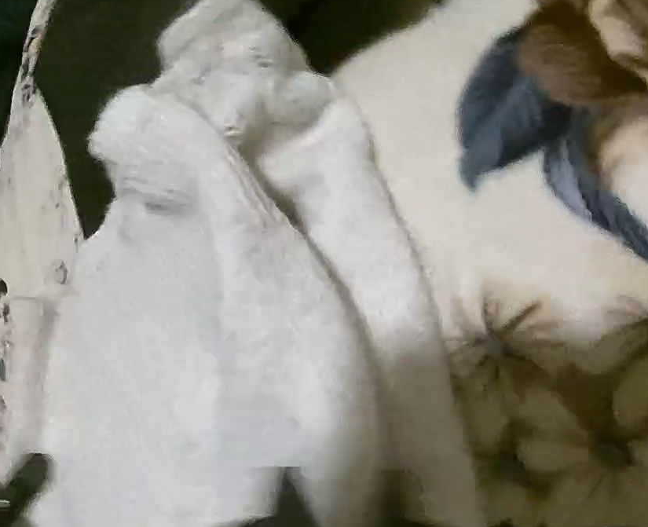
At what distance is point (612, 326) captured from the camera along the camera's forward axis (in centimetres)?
10.5

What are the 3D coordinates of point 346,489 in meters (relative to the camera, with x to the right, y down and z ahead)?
(0.006, 0.055, 0.109)

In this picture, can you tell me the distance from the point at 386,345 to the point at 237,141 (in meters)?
0.070

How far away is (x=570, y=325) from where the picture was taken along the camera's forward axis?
11.2 cm

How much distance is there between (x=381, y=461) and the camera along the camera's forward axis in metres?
0.111

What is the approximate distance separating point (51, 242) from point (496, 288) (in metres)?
0.275

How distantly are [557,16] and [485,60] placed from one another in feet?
0.090

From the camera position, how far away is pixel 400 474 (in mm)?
113

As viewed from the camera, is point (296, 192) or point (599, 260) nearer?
point (599, 260)

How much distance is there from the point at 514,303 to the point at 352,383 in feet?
0.161

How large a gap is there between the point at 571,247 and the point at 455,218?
3.4 centimetres

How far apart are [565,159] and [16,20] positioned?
0.632 metres

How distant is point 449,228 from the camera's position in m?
0.137

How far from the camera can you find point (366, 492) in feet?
0.357

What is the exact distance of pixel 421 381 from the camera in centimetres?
11.9

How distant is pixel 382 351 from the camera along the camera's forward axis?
0.121 meters

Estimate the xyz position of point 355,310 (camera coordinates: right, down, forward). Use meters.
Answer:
(0.008, 0.012, 0.123)

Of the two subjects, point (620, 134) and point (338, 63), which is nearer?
point (620, 134)

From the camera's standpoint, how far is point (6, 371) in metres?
0.349

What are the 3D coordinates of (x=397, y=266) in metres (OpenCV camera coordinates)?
(0.020, 0.001, 0.128)

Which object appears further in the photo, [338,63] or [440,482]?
[338,63]
